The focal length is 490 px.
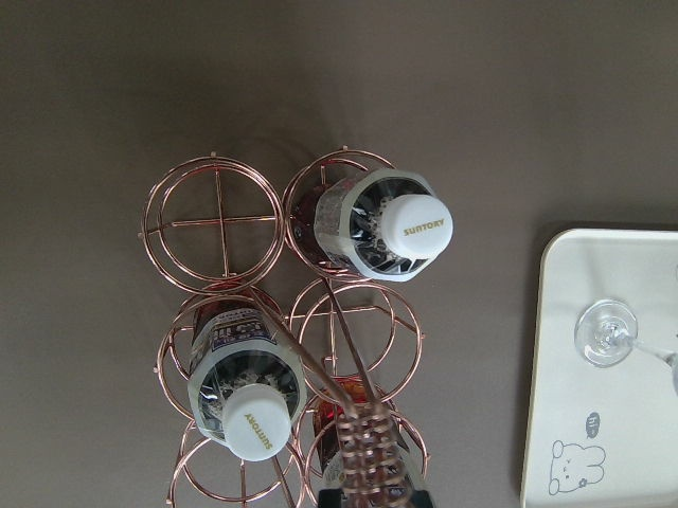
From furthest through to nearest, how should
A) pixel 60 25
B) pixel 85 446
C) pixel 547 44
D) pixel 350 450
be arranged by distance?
1. pixel 547 44
2. pixel 85 446
3. pixel 60 25
4. pixel 350 450

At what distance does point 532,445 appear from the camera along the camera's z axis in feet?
1.637

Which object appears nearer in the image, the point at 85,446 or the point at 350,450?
the point at 350,450

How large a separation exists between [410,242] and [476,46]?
26.8 cm

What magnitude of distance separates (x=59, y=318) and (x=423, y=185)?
0.317m

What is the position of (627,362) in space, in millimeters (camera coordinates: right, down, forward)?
(297, 109, 507)

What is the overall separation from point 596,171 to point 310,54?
11.52 inches

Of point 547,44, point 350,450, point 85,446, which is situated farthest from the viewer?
point 547,44

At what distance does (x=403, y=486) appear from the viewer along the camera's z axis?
0.241 metres

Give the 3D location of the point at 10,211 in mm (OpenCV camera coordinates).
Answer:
(-262, -36, 390)

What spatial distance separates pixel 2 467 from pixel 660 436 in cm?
63.8

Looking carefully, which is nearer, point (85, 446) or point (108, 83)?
point (108, 83)

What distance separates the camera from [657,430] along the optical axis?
20.60 inches

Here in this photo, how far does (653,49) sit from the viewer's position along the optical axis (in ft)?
1.541

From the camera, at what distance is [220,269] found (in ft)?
1.395

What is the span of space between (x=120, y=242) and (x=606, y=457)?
525 millimetres

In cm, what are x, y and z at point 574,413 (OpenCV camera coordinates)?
(24.1, 16.0, 50.3)

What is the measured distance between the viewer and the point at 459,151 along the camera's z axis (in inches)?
17.68

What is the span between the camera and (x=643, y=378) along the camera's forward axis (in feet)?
1.681

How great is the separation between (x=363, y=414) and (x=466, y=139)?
0.293 m

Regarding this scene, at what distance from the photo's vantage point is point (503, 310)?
476mm

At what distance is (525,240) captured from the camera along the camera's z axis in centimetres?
47.1

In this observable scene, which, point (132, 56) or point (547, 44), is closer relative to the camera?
point (132, 56)
